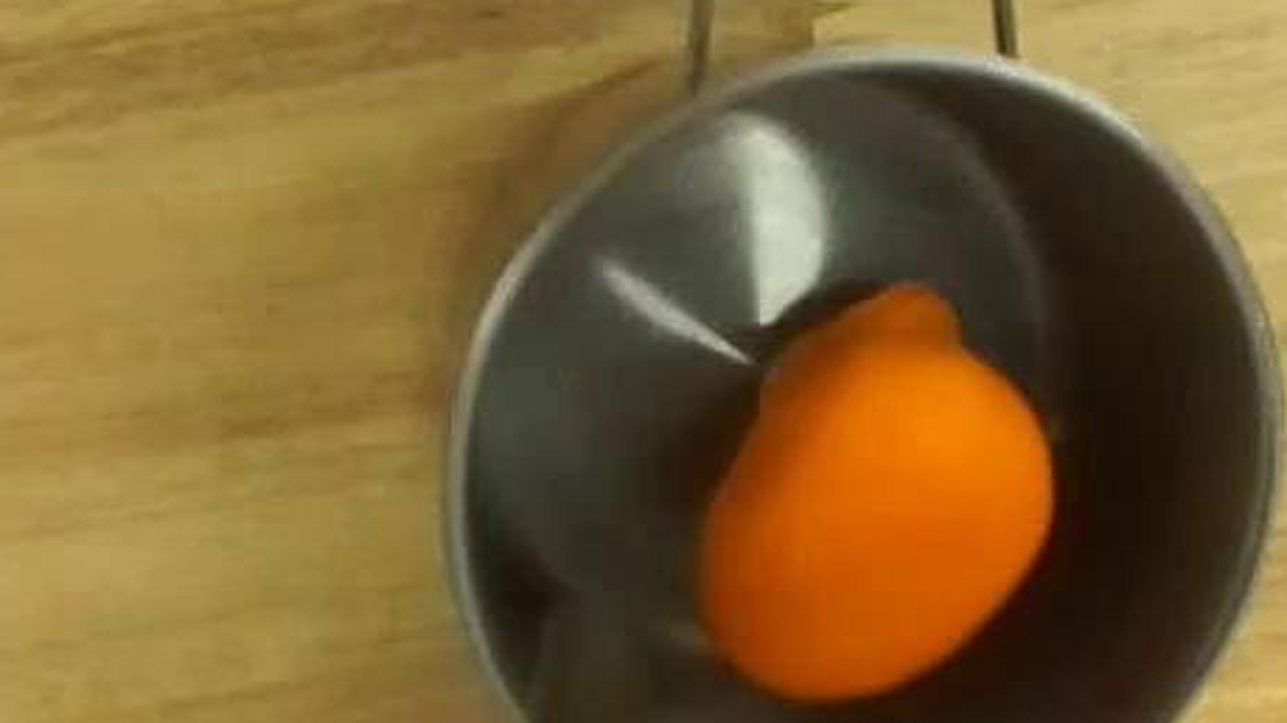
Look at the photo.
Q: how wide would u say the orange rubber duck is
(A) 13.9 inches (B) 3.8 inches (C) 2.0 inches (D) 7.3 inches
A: C
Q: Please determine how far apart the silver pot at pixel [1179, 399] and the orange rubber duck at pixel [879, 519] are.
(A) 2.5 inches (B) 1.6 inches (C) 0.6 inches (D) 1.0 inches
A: B
